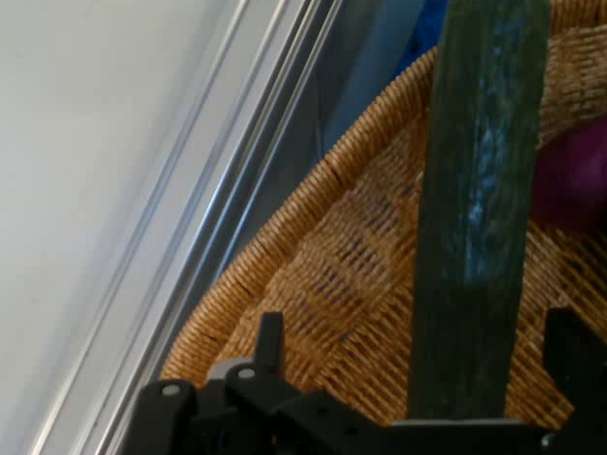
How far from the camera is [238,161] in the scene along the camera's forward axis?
0.40m

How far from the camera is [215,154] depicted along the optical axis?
0.40 meters

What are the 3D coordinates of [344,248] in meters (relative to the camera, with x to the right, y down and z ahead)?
(0.020, 0.010, 0.283)

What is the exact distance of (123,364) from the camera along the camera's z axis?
377mm

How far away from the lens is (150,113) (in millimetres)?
409

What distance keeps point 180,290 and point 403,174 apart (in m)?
0.18

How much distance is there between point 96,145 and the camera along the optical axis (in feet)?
1.26

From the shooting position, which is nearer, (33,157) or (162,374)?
(162,374)

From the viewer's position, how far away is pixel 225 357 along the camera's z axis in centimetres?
28.0

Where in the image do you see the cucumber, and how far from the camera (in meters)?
(481,207), 0.210 meters

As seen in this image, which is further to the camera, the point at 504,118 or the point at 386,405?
the point at 386,405

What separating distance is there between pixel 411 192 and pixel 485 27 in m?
0.08

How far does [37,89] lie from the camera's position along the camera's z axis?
13.30 inches

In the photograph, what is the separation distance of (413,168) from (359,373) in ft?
0.36

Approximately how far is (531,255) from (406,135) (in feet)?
0.27

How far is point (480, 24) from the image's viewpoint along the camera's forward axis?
0.22 m

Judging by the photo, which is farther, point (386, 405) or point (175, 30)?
point (175, 30)

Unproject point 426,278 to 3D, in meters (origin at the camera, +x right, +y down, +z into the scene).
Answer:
(0.046, 0.019, 0.217)
